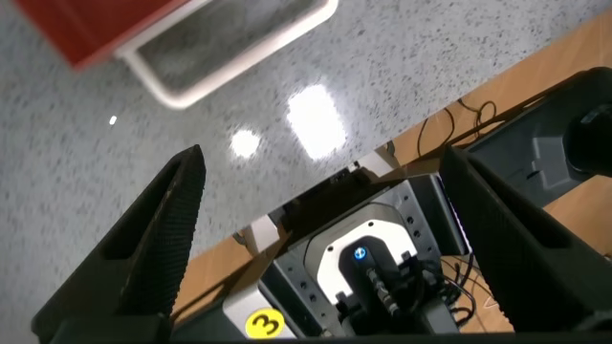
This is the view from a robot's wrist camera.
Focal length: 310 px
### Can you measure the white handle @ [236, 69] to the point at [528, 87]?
~147.3 centimetres

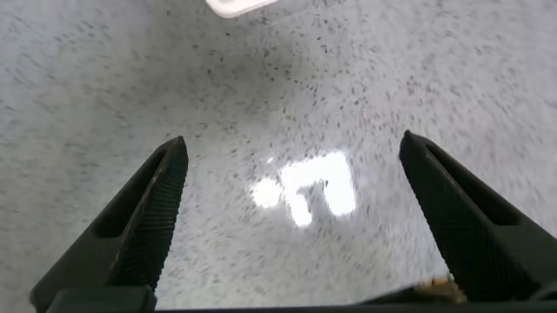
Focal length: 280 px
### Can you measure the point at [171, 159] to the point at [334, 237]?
~21.5 centimetres

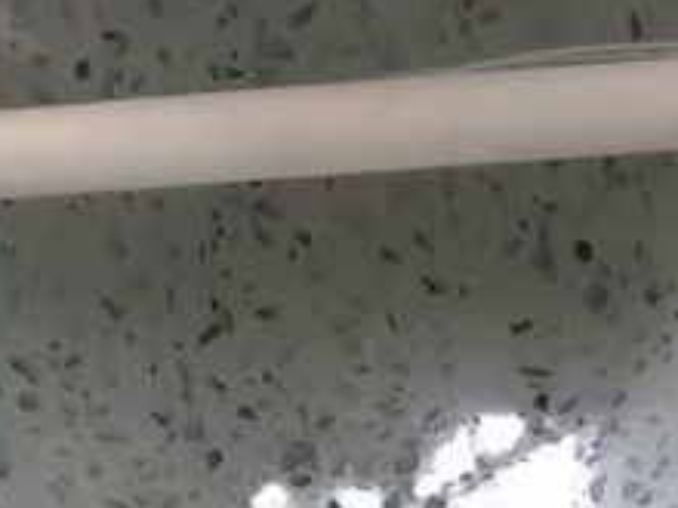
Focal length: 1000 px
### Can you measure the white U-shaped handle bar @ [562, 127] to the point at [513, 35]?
~4.6 centimetres

